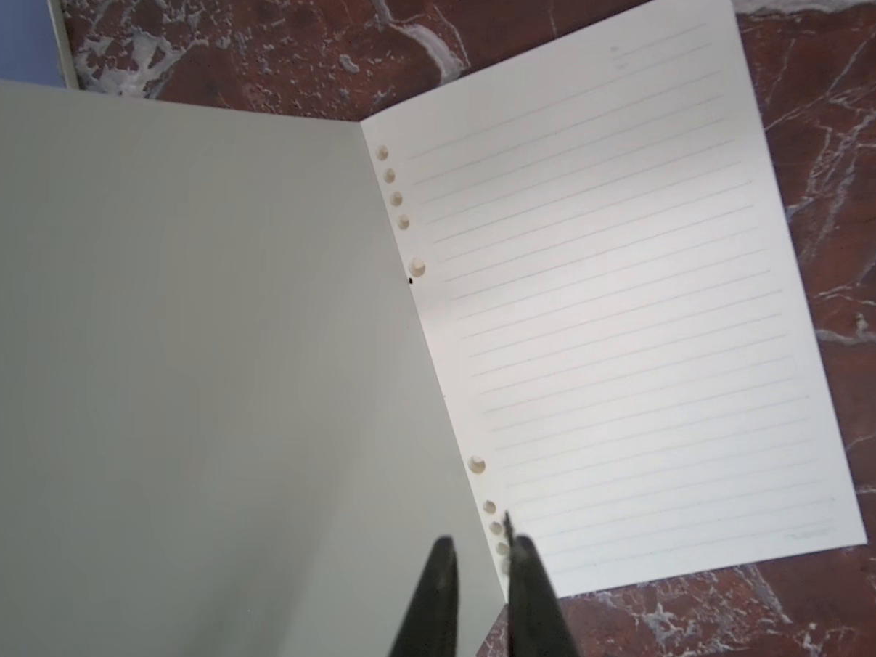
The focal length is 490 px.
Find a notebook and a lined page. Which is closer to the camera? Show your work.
Notebook: at (387, 396), depth ~ 17.6 cm
Lined page: at (580, 185), depth ~ 19.8 cm
Comparison: 17.6 < 19.8
Closer to the camera: notebook
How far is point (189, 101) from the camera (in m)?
0.227
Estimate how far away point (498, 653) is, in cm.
23.3
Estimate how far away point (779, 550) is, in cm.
20.2
